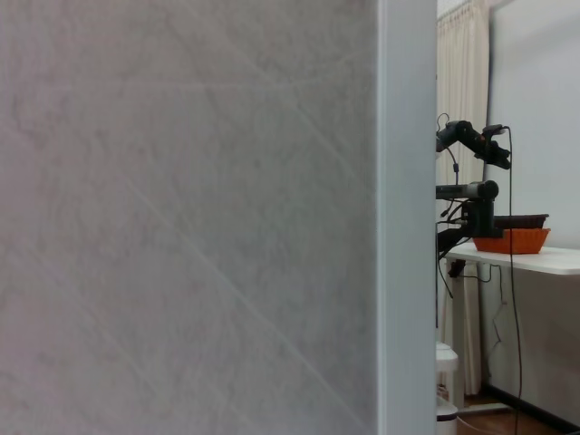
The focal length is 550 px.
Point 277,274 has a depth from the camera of 494 mm.
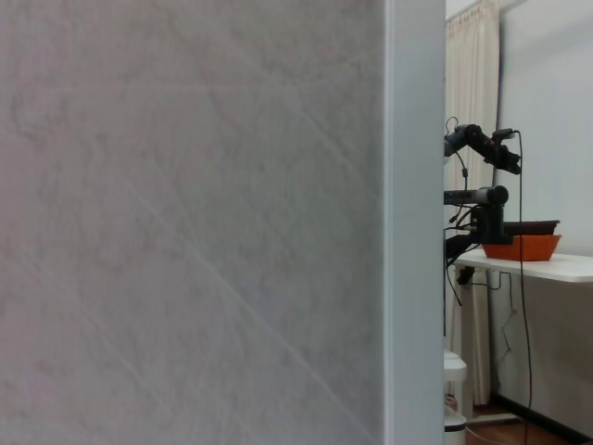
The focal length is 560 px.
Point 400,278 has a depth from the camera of 518 mm.
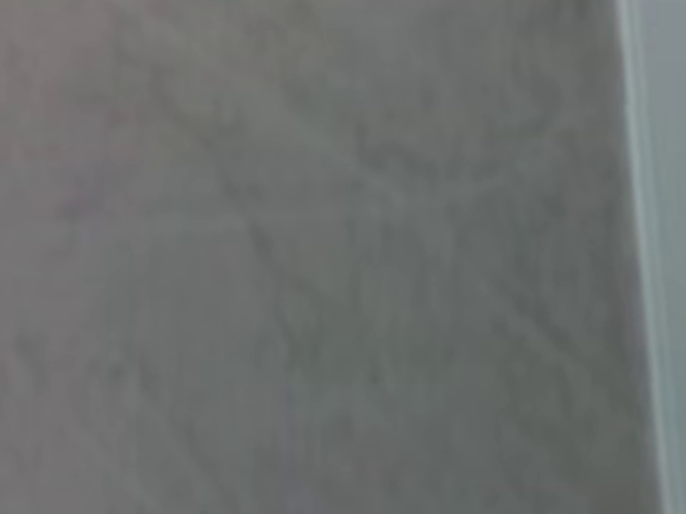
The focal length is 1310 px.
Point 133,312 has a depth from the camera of 494 mm.
